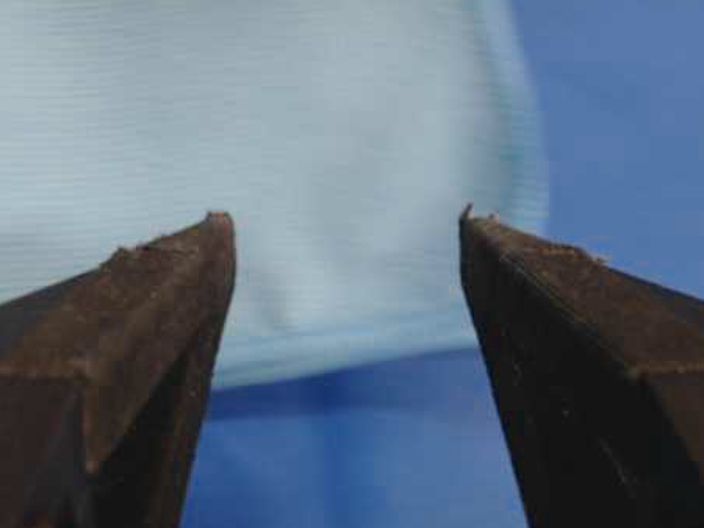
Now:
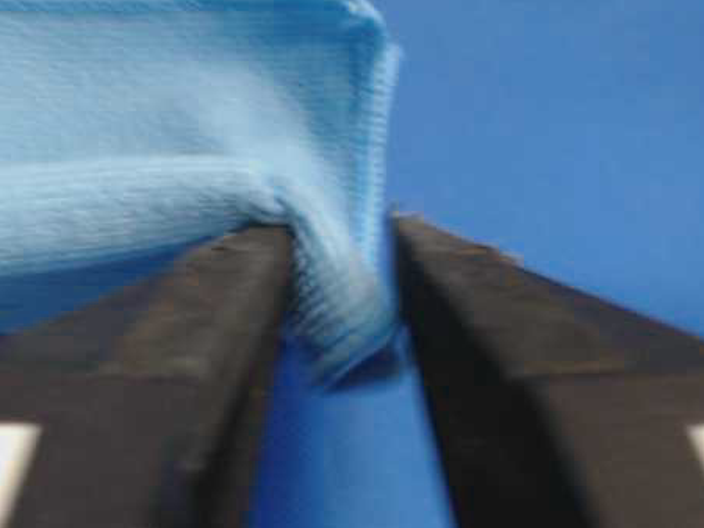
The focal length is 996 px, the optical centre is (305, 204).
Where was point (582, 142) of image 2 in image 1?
out of view
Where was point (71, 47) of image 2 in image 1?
out of view
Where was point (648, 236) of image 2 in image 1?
out of view
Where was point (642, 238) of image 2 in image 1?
out of view
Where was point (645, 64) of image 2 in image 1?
out of view
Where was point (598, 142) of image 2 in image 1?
out of view
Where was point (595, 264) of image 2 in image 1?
out of view
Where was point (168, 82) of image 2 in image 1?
out of view
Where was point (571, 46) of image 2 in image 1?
out of view
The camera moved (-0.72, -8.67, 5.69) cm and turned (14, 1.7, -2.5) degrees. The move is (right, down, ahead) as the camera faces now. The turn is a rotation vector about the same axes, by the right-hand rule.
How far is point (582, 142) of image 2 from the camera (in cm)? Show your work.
Match in image 1: out of view, so can't triangulate
Depth by eye: about 24.9 cm
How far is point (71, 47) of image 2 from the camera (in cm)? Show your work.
Match in image 1: out of view, so can't triangulate
Depth by eye: about 21.8 cm
